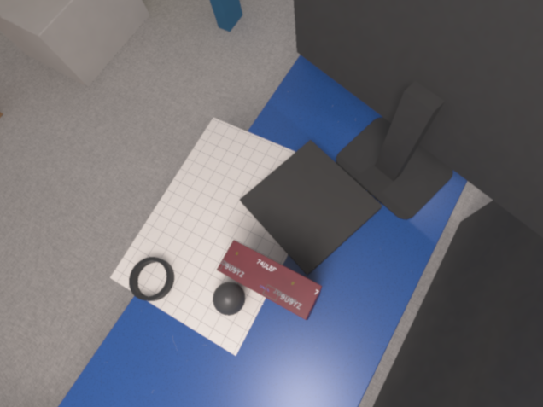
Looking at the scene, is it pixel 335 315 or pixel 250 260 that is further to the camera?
pixel 335 315

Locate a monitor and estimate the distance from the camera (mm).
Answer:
(446, 100), 502 mm

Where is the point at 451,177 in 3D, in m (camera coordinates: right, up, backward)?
(0.396, 0.056, -0.743)

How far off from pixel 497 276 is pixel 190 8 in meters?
1.910

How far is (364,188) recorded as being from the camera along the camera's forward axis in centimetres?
76.0

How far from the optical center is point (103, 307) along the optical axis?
1373 mm

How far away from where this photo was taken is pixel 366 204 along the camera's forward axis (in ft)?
2.388

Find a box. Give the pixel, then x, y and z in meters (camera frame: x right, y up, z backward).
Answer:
[310,206], at (0.086, -0.006, -0.742)

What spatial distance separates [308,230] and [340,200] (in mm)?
96

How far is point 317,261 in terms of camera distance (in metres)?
0.701

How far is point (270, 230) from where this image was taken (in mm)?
734

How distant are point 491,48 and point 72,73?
186.8cm

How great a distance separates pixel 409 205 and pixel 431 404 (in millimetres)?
444

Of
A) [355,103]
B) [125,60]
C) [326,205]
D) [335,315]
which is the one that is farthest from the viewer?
[125,60]

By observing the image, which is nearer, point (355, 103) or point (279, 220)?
point (279, 220)

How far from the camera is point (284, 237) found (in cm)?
72.6

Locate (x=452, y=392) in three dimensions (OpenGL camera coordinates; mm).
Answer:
(368, -384, -684)

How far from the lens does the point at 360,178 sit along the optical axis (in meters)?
0.766

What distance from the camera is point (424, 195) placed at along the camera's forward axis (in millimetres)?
736
